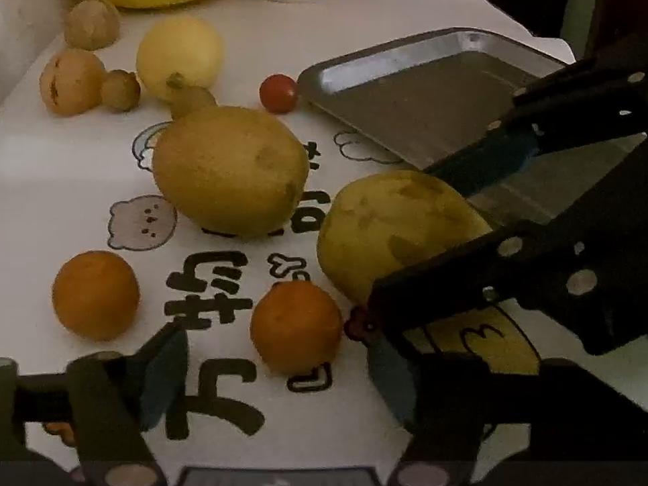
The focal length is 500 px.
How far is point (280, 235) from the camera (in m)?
0.214
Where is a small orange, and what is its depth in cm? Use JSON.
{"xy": [296, 328], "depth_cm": 14.9}
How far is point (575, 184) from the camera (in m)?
0.237
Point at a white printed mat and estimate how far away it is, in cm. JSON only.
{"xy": [18, 217], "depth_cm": 22.2}
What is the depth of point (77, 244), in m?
0.209
